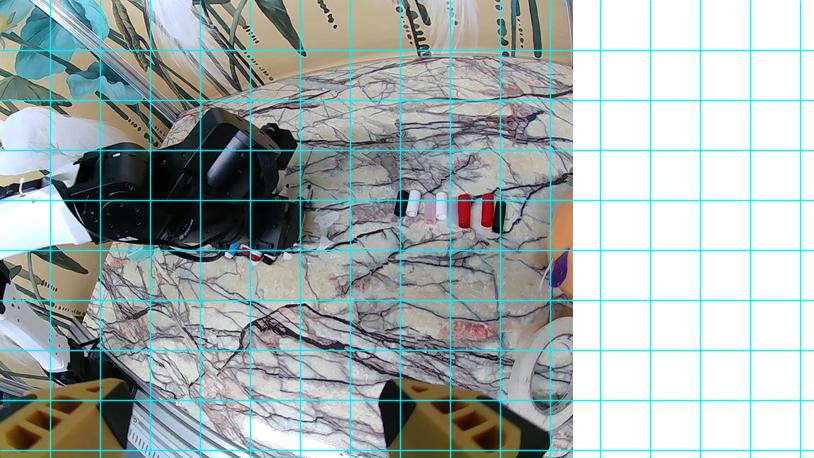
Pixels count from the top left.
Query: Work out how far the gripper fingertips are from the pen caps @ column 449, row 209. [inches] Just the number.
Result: 12.9
